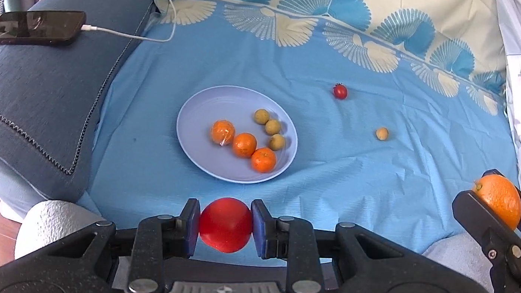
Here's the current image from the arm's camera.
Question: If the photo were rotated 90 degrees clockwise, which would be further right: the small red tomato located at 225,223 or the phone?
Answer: the phone

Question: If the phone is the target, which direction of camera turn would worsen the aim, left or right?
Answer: right

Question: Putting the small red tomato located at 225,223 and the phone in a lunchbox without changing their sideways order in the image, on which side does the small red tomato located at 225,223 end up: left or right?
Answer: right

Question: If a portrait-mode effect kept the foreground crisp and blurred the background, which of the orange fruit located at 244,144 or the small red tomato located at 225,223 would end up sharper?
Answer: the small red tomato

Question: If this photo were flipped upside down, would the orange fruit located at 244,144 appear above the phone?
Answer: yes

